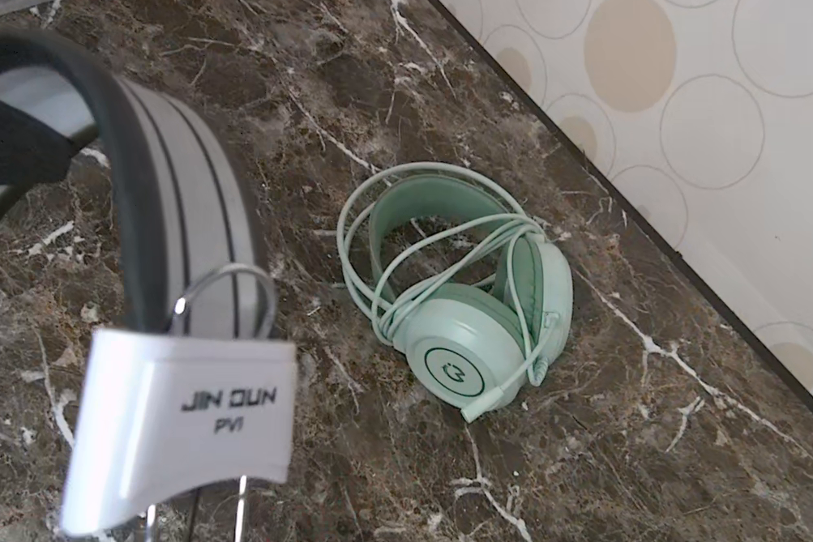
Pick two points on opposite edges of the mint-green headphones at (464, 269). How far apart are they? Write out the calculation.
Physical size ~ 15.4 cm
Edges: (385, 343), (526, 214)
Apparent size = sqrt((526 - 385)**2 + (343 - 214)**2) = 191 px
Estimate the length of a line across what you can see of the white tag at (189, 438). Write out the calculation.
Physical size ~ 4.3 cm
Edges: (76, 430), (290, 446)
Apparent size = sqrt((290 - 76)**2 + (446 - 430)**2) = 215 px
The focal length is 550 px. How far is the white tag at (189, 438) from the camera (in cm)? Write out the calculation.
Depth = focal length * physical size / apparent size = 550 * 4.3 / 215 = 11.0 cm
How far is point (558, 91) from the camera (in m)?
0.627
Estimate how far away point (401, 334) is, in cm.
42.1
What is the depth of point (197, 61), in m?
0.532
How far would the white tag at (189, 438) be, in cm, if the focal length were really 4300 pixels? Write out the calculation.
Depth = focal length * physical size / apparent size = 4300 * 4.3 / 215 = 86.0 cm
